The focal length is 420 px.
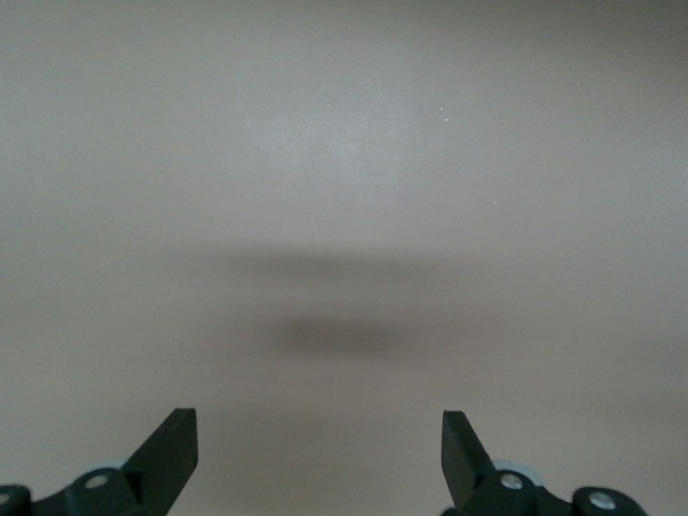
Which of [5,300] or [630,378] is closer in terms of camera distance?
[5,300]

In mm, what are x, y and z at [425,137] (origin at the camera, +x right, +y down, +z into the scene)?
(82, -133, 437)

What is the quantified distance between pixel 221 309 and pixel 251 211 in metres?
0.113

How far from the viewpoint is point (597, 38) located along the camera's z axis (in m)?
0.425

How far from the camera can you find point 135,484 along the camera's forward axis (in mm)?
101

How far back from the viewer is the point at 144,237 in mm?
448

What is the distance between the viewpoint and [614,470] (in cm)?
50.3

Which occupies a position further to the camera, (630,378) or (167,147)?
(630,378)

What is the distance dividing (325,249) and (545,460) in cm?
37.1

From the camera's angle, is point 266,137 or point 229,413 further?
point 229,413

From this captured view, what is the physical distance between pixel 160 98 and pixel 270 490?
0.459 m

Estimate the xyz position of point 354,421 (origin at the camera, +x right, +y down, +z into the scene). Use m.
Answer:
(0.008, 0.185, 0.485)

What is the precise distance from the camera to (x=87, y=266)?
0.452 m

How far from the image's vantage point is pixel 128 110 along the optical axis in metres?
0.428

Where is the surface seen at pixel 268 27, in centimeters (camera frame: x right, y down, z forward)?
(-7.9, -23.8, 41.8)

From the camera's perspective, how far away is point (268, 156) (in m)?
0.436

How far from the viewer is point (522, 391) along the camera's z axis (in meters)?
0.483

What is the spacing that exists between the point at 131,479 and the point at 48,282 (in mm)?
449

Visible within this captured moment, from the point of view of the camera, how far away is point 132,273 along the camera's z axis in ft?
1.487

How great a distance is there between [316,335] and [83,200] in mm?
289

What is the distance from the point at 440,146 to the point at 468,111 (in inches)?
1.80
